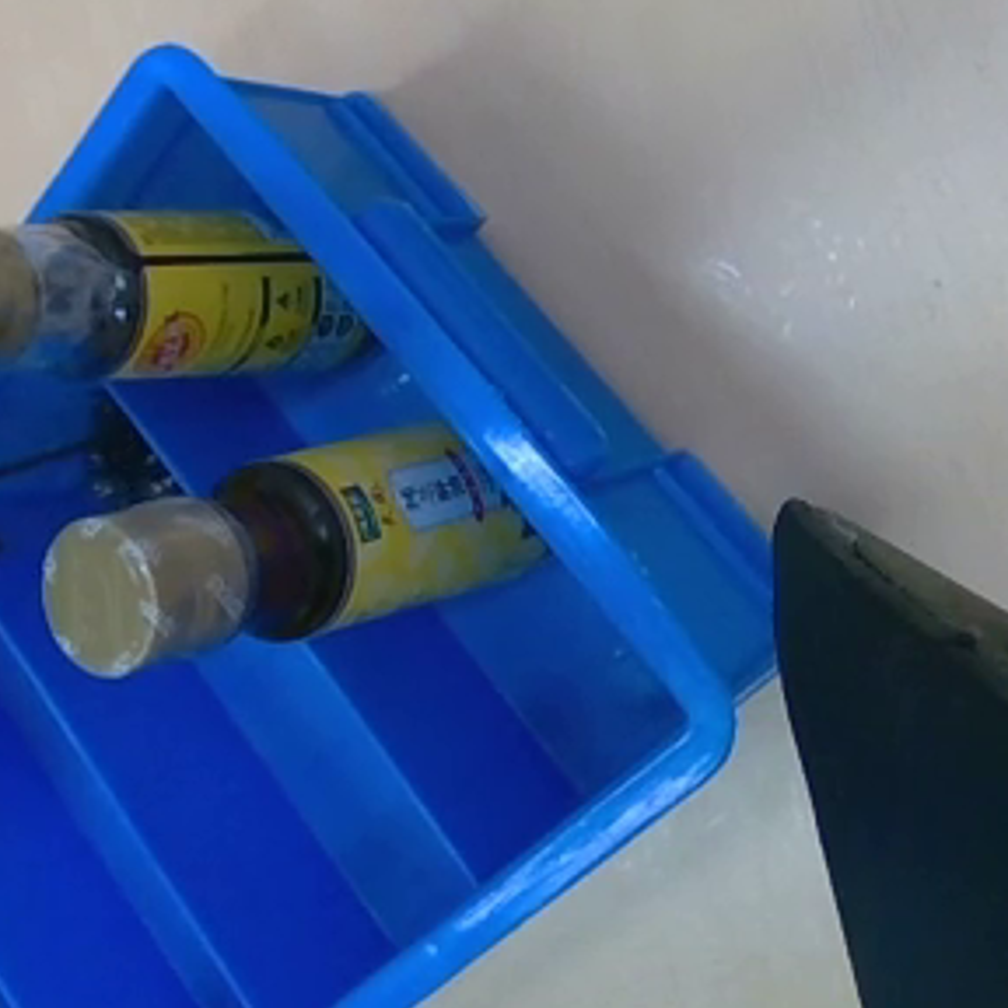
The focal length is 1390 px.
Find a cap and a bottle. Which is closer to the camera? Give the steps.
Cap: at (148, 582), depth ~ 23.0 cm
Bottle: at (334, 533), depth ~ 27.1 cm
Comparison: 23.0 < 27.1
Closer: cap
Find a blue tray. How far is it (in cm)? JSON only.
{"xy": [194, 873], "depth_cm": 37.3}
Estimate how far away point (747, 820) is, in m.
0.342
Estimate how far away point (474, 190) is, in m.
0.365
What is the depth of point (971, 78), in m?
0.300
